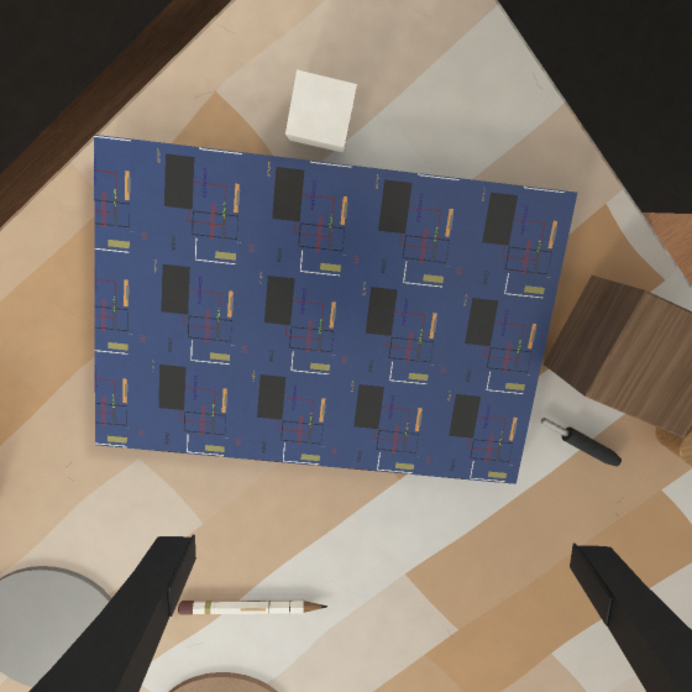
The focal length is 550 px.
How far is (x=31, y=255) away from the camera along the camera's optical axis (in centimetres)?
29.7

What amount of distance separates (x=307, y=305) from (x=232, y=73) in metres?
0.123

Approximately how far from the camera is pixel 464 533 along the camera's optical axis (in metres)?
0.346

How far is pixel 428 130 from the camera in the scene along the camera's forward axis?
28.5 cm

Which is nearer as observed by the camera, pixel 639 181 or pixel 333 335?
pixel 333 335

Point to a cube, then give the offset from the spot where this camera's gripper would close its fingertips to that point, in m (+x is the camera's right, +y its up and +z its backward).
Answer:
(320,111), offset (-0.020, 0.152, -0.141)

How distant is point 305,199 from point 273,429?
12.7 cm

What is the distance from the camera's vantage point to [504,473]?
1.042 ft

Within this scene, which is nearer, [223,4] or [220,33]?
[220,33]

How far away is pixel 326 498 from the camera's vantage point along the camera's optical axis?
1.108 ft

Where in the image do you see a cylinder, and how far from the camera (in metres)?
(676, 444), 0.310 metres

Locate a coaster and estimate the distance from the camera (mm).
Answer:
(43, 618), 351 mm

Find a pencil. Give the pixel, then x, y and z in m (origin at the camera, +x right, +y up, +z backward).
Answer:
(246, 607), at (-0.063, -0.166, -0.348)

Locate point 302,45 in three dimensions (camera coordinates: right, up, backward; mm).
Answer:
(-22, 150, -273)

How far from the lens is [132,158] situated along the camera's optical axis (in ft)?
0.885

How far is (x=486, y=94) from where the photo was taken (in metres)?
0.281

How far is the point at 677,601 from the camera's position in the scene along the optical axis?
362 millimetres

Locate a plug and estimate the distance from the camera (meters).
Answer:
[585,444], 0.322 meters

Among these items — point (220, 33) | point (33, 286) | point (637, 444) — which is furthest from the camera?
point (637, 444)

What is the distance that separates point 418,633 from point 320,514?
0.362ft

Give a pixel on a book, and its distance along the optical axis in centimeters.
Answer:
(319,310), 29.1 centimeters

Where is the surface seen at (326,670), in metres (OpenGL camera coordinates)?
(-0.013, -0.220, -0.371)

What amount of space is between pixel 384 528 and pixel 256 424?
4.30 inches
